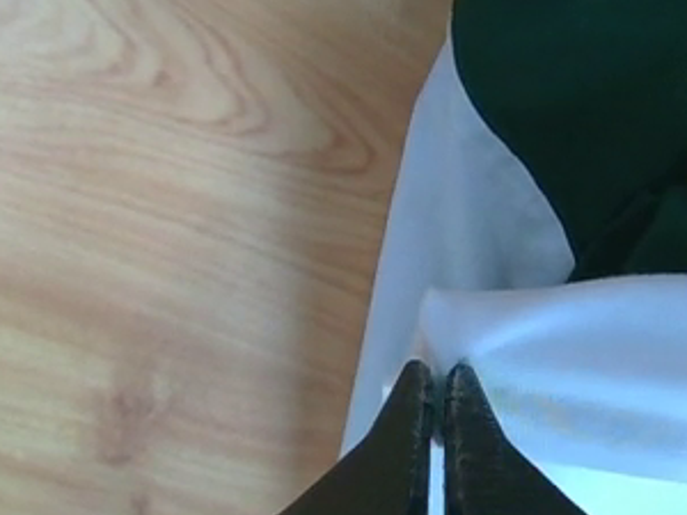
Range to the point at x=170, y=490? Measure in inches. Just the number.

10.8

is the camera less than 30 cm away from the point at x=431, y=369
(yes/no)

yes

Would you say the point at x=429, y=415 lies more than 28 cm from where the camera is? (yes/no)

no

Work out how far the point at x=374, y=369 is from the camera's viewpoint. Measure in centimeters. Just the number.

26.7

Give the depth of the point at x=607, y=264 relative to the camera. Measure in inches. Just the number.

9.8

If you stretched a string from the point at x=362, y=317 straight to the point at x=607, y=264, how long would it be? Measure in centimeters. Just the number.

7.2

